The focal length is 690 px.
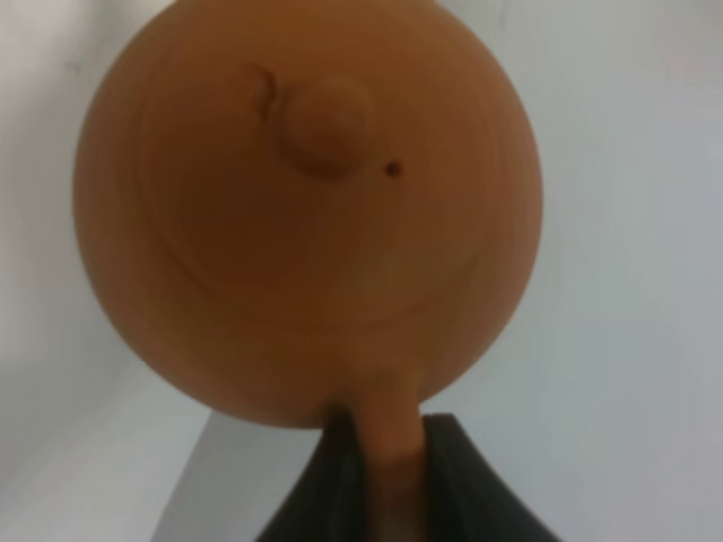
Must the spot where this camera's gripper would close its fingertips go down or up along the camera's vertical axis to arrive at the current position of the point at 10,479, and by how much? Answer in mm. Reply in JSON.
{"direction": "down", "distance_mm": 41}

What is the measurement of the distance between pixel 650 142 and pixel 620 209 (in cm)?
3.2

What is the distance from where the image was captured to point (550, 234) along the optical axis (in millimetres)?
321

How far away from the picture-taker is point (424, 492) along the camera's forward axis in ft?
0.337

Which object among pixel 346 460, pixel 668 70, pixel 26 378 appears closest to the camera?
pixel 346 460

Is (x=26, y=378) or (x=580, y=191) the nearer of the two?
(x=26, y=378)

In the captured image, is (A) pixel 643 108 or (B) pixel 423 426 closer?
(B) pixel 423 426

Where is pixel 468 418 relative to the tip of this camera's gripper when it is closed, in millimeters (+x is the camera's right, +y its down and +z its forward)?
(47, 40, 208)

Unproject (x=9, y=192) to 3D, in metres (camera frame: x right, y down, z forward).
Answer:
(-0.096, -0.022, 0.188)

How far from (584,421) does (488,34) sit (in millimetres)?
190

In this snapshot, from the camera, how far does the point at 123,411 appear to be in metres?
0.273

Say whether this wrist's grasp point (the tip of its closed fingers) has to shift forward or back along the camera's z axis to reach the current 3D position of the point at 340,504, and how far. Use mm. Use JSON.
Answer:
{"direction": "back", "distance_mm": 33}

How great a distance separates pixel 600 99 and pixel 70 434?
10.38 inches

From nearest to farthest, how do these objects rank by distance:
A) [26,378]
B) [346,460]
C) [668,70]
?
[346,460] → [26,378] → [668,70]

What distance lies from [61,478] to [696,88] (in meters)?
0.312

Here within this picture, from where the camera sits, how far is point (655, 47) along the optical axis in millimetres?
315

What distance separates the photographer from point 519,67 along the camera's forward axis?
0.329 m

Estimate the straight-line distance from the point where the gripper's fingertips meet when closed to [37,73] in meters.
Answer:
0.134

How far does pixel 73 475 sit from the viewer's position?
263mm

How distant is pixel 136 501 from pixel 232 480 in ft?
0.185

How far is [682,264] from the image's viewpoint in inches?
12.55

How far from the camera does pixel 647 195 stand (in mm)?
315

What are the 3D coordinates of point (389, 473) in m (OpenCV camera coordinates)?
(0.004, 0.029, 0.100)

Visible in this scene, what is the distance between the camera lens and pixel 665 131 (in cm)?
31.3

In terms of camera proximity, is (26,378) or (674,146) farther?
(674,146)

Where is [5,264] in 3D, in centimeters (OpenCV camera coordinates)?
(-10.2, -0.2, 19.7)

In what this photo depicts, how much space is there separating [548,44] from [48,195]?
0.769ft
